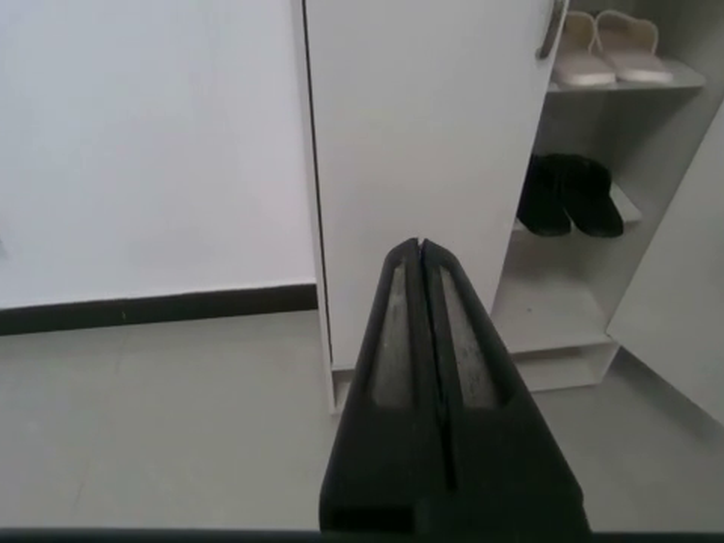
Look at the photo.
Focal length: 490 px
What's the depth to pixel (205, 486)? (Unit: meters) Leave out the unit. 0.743
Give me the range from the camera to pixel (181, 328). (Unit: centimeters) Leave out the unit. 94.1
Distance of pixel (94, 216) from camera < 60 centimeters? no
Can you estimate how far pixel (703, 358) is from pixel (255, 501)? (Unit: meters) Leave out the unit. 0.666
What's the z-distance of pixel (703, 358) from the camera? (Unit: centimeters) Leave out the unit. 65.5
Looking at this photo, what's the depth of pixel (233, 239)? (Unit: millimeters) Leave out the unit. 857
